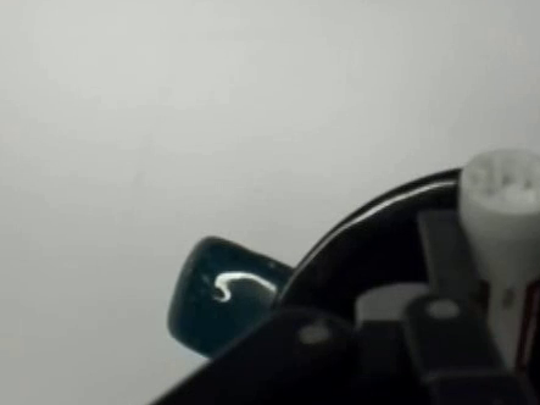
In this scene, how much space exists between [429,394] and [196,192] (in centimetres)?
18.8

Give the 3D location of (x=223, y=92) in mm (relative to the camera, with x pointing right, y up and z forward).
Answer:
(-14, 35, 286)

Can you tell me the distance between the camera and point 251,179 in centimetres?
27.8

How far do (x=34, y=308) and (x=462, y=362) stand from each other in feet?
0.66

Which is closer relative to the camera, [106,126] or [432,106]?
[432,106]

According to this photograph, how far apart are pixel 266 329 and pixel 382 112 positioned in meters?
0.16

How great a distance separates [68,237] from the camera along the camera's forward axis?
289 mm

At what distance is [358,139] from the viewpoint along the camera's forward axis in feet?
0.90

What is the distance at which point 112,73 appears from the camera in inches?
11.63

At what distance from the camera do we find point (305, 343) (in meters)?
0.12

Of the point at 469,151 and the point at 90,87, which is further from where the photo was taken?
the point at 90,87

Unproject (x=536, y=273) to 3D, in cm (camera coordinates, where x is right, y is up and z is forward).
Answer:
(4.7, -1.3, 15.6)

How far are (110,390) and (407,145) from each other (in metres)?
0.12

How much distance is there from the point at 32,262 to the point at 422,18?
0.476ft

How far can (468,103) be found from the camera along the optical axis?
26.7cm

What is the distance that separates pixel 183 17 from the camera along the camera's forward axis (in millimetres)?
293

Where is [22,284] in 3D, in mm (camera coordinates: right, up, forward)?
(-77, -26, 290)

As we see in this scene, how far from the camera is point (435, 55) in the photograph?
27.2cm

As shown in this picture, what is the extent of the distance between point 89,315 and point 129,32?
0.09m

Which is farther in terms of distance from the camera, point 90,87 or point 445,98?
point 90,87

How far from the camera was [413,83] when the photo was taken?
272 millimetres
